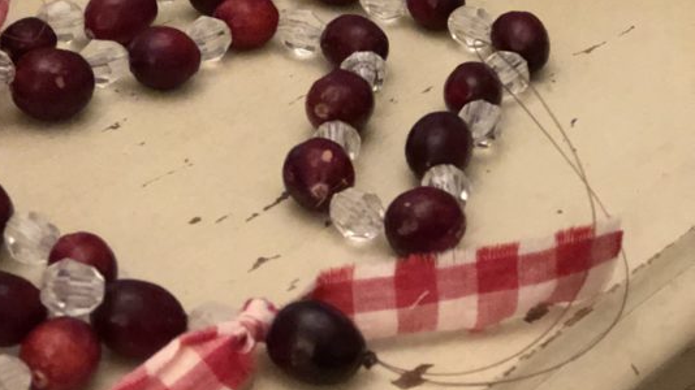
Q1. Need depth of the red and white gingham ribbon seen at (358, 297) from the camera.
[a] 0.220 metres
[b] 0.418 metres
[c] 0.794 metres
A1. [b] 0.418 metres

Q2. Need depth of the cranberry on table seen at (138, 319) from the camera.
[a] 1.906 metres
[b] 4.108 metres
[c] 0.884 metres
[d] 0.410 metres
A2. [d] 0.410 metres

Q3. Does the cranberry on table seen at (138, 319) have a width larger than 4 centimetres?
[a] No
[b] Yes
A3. [a] No

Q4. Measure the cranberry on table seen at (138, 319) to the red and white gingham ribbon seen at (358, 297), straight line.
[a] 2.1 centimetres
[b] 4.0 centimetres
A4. [b] 4.0 centimetres

